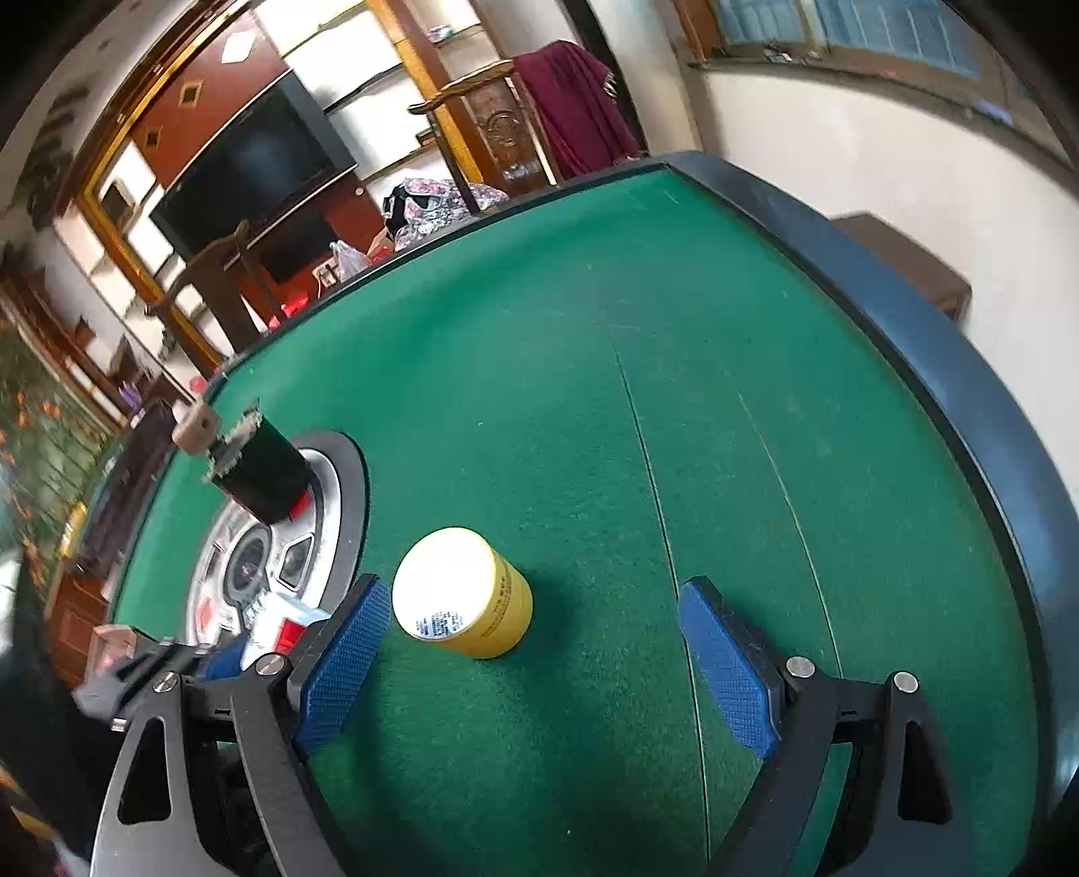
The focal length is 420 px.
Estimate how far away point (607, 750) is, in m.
0.11
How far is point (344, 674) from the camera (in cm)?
8.1
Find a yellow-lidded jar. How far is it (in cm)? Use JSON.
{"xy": [462, 598], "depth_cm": 12.6}
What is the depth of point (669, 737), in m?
0.11
